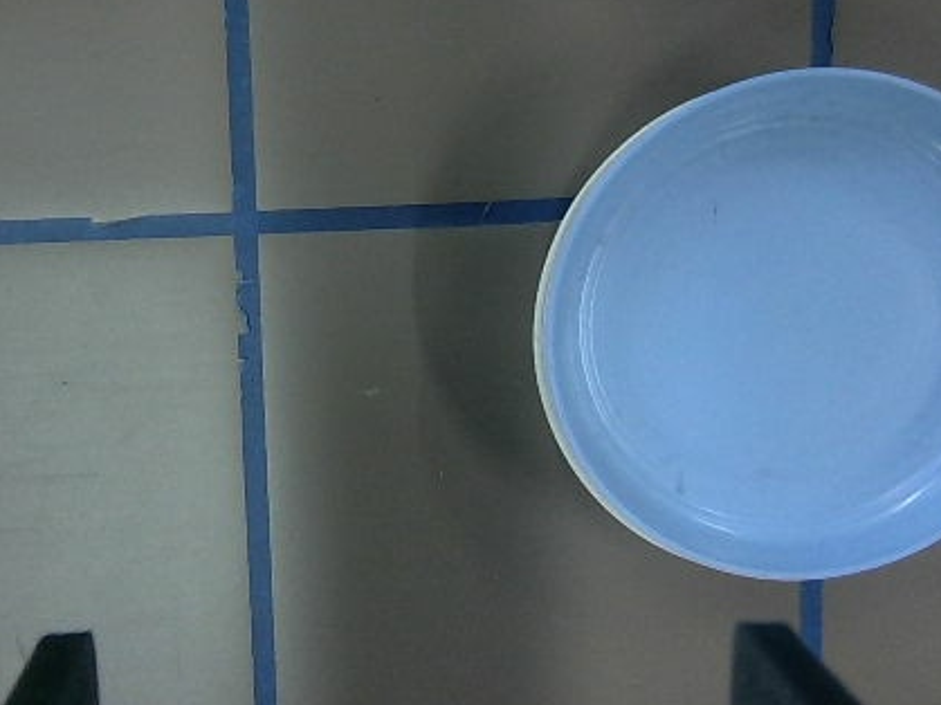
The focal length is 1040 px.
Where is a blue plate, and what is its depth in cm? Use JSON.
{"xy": [787, 306], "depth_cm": 43.8}
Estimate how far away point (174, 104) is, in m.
0.434
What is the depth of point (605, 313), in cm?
43.4
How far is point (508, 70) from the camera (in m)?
0.434
